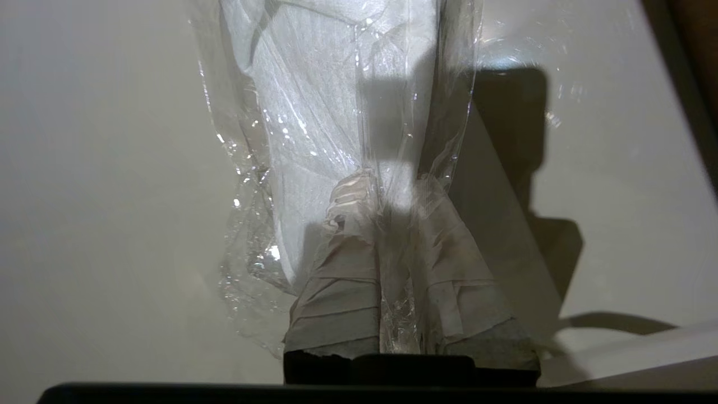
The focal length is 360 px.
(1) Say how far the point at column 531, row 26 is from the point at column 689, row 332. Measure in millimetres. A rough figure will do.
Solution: 327
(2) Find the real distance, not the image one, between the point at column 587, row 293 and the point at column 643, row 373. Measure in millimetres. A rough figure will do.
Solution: 95
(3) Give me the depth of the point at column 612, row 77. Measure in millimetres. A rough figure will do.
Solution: 315
